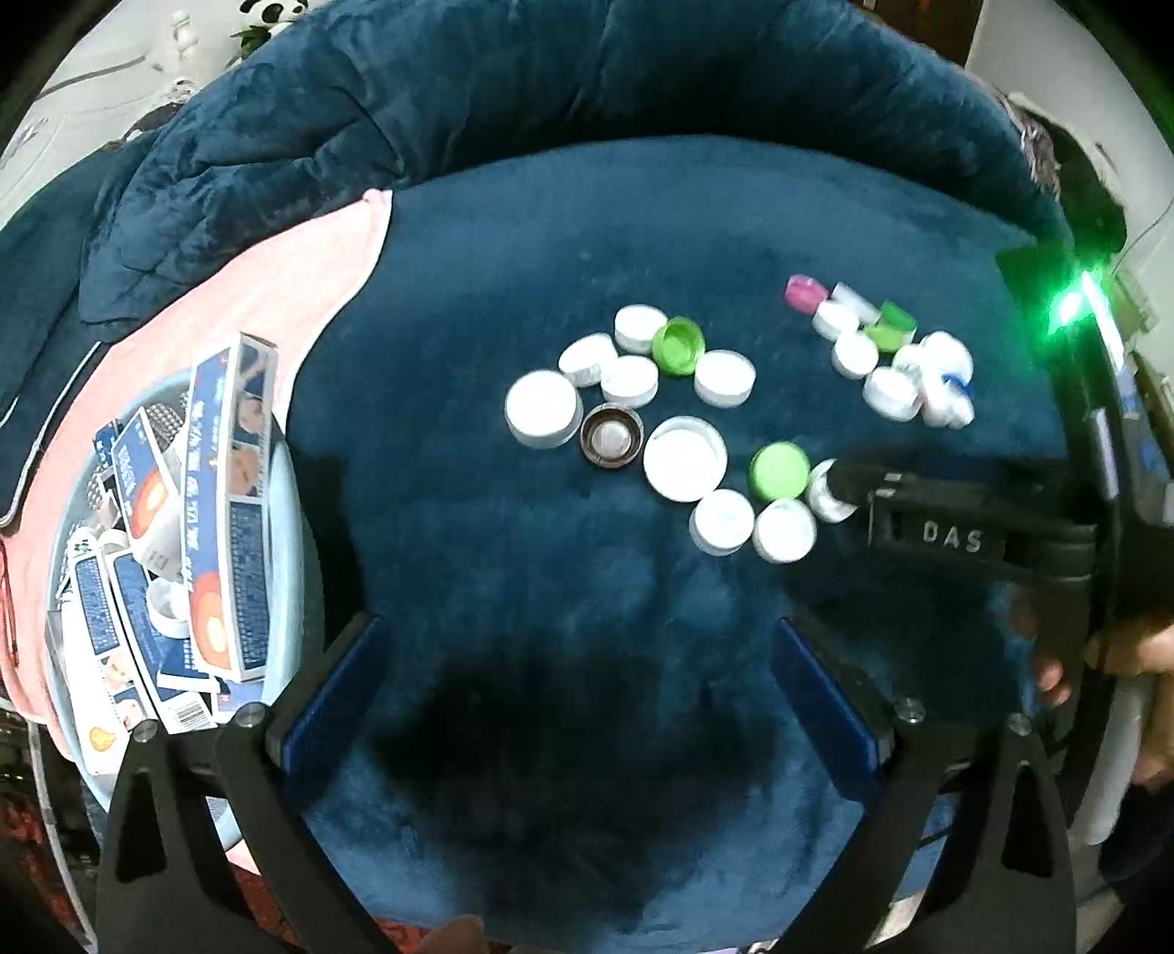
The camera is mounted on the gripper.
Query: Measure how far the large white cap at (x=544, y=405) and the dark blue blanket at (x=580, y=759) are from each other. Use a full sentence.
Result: The actual distance between the large white cap at (x=544, y=405) and the dark blue blanket at (x=580, y=759) is close to 17.5 centimetres.
